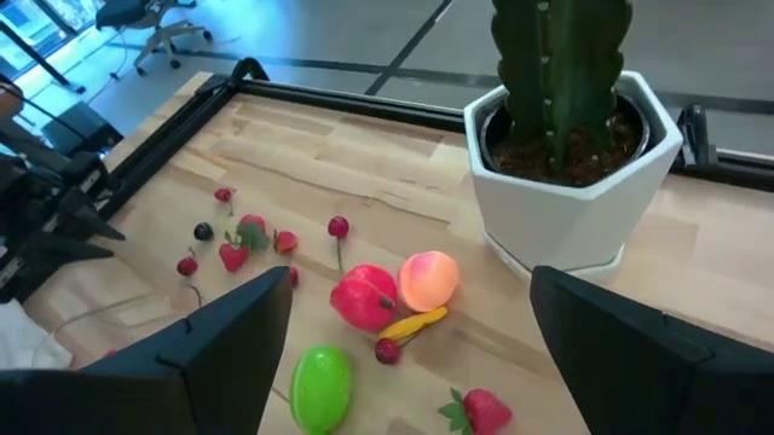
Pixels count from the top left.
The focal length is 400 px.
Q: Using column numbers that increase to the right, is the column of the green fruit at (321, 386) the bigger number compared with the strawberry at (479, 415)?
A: No.
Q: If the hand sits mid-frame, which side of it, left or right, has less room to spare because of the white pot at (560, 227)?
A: Right.
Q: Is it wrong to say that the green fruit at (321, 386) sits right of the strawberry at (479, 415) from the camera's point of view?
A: Yes.
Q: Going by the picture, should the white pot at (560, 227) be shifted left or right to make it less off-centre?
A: Left.
